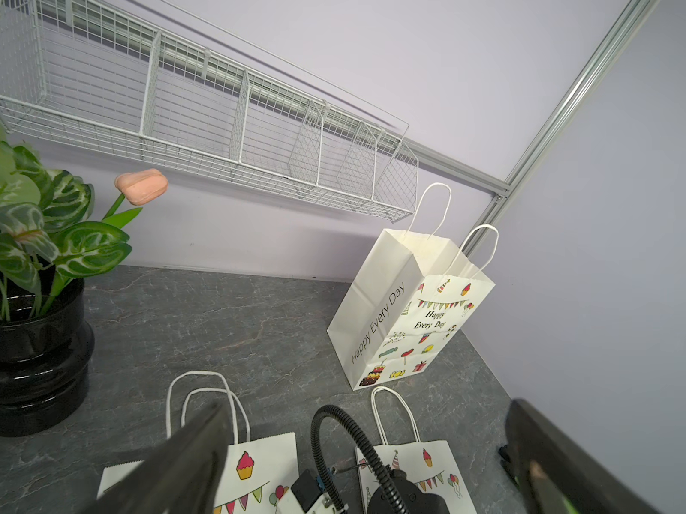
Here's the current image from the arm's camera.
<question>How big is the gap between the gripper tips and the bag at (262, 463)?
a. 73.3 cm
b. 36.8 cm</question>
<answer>b. 36.8 cm</answer>
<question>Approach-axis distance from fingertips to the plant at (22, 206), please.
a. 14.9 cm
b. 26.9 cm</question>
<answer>a. 14.9 cm</answer>
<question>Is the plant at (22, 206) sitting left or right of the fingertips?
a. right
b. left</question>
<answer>b. left</answer>
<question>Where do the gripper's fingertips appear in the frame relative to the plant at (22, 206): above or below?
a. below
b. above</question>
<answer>a. below</answer>
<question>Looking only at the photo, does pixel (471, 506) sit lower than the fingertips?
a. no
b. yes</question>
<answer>b. yes</answer>
